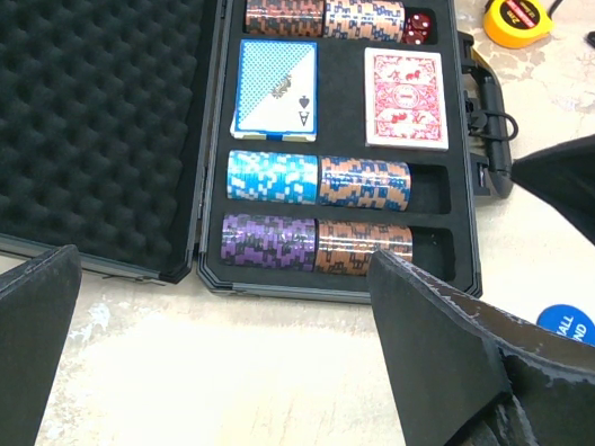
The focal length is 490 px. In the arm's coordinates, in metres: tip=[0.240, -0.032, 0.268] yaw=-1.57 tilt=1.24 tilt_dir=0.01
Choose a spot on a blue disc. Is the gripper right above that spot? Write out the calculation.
Blue disc: at (561, 319)
Where the gripper would land: (239, 334)
Offset right in the picture: about 0.264 m
Offset up in the picture: about 0.013 m
Picture right, in the arm's axes = (cos(yaw), sin(yaw)) = (cos(-1.57), sin(-1.57)) = (0.001, -1.000)
Picture up, in the arm's axes = (-sin(yaw), cos(yaw)) = (1.000, 0.001)
Move = offset right * picture right + offset up * picture up = 0.264 * (0.001, -1.000) + 0.013 * (1.000, 0.001) = (0.013, -0.264) m
Goal = tip + move = (0.240, -0.032) + (0.013, -0.264) = (0.253, -0.296) m
Distance to move = sqrt(0.013^2 + (-0.264)^2) = 0.264 m
Lined up (within 0.02 m)? 0.264 >= 0.02, so no
